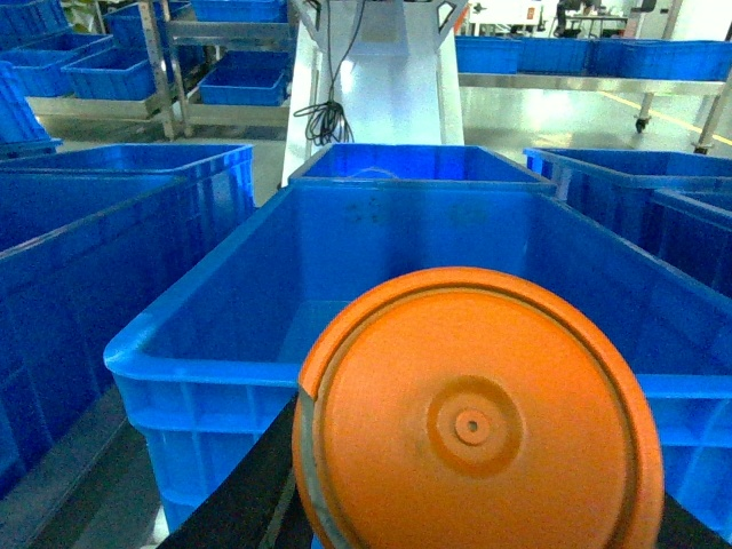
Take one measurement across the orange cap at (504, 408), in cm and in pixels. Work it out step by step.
Actual size ≈ 4.9 cm
Endpoints: (299, 408), (647, 408)
Apparent size = 647 - 299 = 348 px
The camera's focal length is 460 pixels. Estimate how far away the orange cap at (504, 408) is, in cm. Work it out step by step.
Distance = focal length * actual size / apparent size = 460 * 4.9 / 348 = 6.5 cm
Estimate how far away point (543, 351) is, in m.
0.064
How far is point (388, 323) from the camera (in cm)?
6.5
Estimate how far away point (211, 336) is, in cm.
28.4
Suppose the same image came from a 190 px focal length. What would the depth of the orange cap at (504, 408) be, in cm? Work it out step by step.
Distance = focal length * actual size / apparent size = 190 * 4.9 / 348 = 2.7 cm
